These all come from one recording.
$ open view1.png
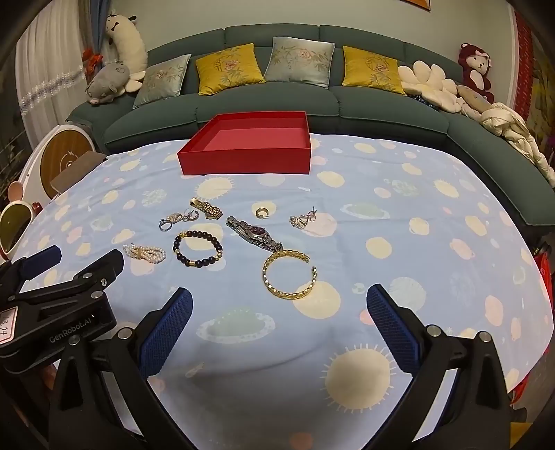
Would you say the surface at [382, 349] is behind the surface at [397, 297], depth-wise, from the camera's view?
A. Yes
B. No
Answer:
B
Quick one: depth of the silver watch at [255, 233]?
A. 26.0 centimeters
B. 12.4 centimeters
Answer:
A
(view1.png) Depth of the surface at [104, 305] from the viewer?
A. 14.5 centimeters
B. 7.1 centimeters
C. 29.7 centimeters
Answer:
B
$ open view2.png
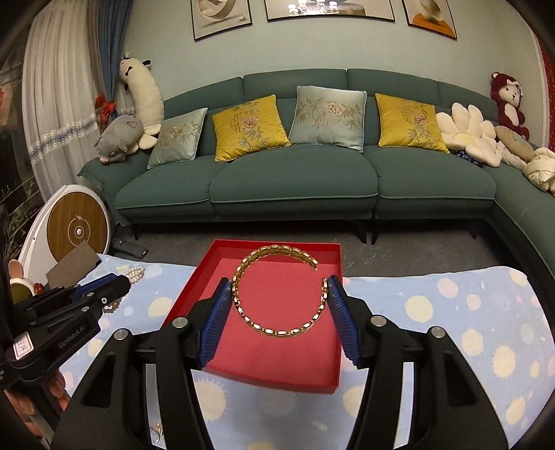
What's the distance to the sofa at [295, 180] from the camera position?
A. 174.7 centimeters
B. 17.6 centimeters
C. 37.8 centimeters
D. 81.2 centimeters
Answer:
D
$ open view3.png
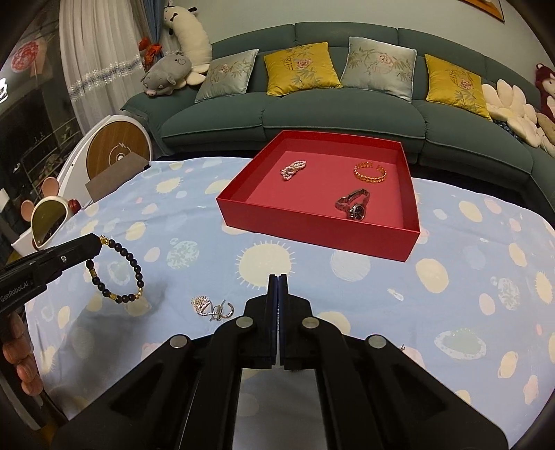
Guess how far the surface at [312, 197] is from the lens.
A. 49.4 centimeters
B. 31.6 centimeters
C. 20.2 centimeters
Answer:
B
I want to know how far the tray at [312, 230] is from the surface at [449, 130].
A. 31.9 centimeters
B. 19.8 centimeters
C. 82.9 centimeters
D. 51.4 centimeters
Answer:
C
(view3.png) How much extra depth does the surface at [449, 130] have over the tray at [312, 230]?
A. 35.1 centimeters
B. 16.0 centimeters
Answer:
A
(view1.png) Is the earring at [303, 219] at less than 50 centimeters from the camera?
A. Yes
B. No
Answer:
A
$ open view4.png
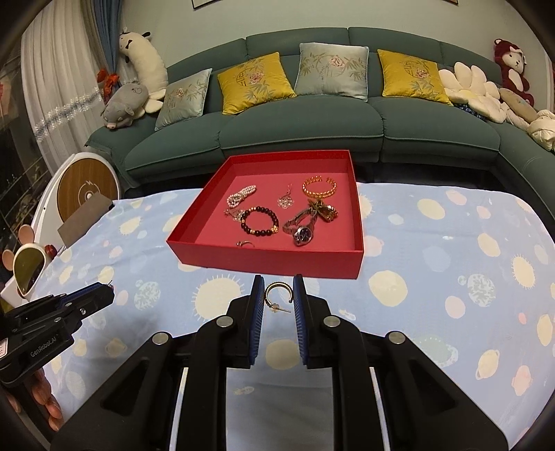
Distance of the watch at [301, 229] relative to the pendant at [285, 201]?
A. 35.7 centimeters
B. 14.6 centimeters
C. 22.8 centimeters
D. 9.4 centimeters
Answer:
D
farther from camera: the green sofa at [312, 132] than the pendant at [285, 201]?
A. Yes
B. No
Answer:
A
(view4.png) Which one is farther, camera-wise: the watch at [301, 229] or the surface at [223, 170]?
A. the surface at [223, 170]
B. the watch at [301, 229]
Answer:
A
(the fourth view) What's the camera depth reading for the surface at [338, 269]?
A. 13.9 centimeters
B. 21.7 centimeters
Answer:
B
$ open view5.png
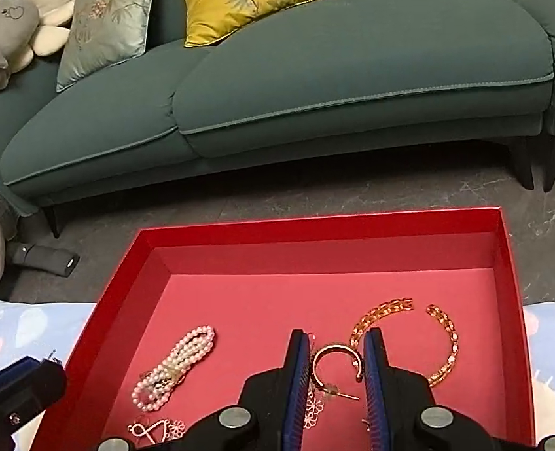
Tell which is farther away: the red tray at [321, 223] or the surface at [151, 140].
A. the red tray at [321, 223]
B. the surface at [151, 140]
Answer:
B
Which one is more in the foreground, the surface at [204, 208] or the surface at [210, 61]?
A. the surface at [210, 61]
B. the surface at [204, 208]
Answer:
A
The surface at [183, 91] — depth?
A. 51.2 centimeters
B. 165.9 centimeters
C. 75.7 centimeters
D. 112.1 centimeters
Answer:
C
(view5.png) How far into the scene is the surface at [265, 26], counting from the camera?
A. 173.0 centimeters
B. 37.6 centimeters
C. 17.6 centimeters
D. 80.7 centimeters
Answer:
D
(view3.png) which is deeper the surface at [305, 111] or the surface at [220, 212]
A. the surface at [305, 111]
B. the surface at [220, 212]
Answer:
A
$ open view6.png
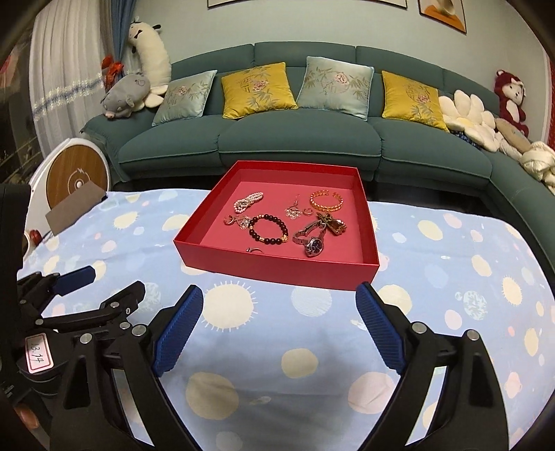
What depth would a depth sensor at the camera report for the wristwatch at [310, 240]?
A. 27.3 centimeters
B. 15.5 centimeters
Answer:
A
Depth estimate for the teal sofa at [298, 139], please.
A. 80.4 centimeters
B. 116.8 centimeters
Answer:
A
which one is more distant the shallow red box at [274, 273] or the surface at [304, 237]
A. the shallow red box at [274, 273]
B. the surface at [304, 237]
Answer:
B
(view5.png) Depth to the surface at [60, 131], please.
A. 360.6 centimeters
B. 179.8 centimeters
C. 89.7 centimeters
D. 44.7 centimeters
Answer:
C
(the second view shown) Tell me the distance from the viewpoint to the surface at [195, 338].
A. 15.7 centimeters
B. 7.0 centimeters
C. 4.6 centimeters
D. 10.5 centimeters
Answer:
B
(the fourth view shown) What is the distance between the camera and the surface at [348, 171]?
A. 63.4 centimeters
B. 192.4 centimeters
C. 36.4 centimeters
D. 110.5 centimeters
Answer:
C
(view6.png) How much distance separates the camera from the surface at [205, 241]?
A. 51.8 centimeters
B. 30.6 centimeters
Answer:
B
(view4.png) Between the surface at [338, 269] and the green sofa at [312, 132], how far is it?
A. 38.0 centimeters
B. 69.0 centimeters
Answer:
B
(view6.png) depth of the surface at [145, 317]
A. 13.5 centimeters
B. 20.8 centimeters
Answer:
B
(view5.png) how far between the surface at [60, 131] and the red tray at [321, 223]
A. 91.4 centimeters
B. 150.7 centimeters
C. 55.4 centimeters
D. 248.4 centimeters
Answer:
A
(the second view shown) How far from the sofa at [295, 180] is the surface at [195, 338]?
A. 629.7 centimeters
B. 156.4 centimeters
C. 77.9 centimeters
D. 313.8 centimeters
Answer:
C
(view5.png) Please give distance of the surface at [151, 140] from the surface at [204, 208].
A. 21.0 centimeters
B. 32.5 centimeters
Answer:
B
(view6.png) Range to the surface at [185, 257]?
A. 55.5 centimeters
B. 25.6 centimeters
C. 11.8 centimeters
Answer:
B
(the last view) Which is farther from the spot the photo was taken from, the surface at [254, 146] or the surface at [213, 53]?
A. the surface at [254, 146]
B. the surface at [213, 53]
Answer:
B
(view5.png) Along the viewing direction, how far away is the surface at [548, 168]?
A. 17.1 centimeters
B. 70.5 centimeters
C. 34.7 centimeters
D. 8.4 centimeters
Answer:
B
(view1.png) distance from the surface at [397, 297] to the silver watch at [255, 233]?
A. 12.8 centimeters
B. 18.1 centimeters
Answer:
B
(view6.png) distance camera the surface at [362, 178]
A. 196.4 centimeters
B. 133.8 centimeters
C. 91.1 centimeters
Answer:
C
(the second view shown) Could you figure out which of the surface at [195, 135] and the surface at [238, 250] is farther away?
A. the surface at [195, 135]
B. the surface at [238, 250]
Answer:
A
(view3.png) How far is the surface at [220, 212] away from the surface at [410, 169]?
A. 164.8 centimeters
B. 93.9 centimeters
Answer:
B
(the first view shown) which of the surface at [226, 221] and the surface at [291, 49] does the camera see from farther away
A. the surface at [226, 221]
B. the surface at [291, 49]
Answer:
B
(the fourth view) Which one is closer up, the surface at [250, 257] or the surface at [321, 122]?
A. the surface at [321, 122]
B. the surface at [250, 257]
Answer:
B
